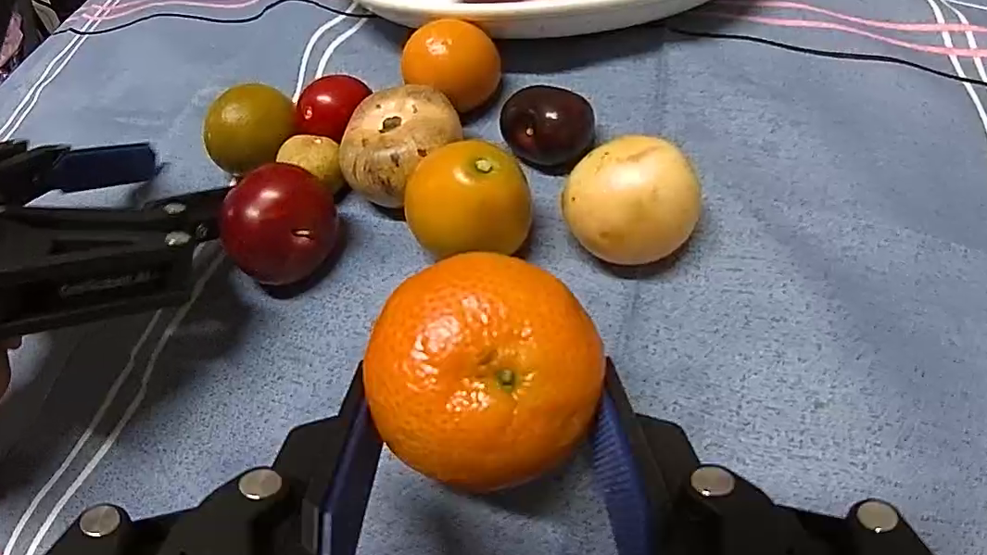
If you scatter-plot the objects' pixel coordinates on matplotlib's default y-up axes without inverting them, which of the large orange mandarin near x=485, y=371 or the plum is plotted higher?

the large orange mandarin

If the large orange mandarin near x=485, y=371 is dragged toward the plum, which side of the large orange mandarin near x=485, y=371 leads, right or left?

left

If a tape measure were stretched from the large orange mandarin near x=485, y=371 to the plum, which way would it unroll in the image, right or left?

left

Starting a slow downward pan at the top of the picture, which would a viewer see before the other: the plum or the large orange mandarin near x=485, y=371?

the plum

